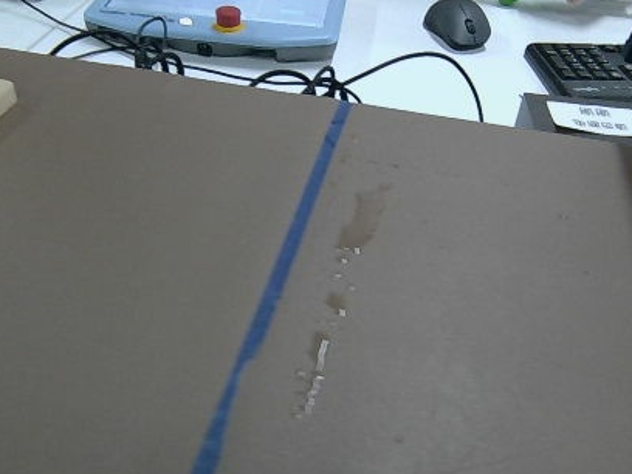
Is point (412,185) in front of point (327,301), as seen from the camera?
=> No.
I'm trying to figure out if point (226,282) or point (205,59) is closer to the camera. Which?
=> Point (226,282).
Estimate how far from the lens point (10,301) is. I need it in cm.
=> 37.6 cm.
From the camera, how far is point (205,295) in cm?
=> 39.0 cm.
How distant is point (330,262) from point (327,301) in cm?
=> 3.2 cm.
